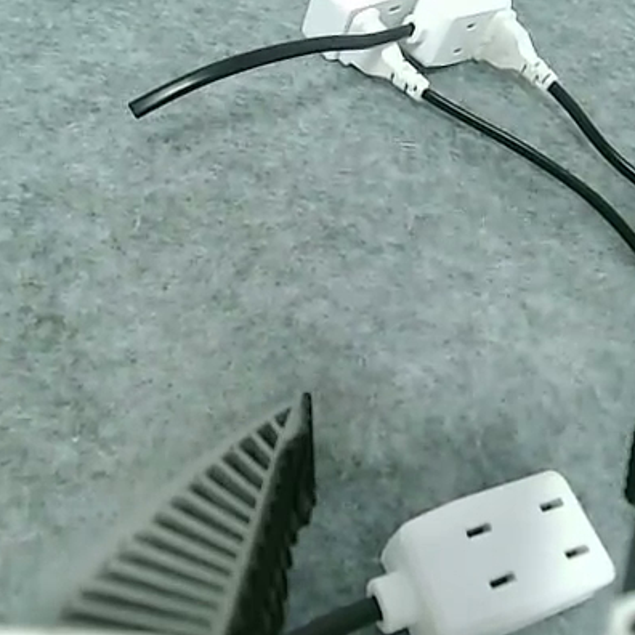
How far away does the plug at [505, 555] sit from the point where this was shot, in millimetres?
Answer: ~168 millimeters
Tell me the actual length of the plug at [505, 555]. (Unit: millimetres)
Answer: ~56 millimeters
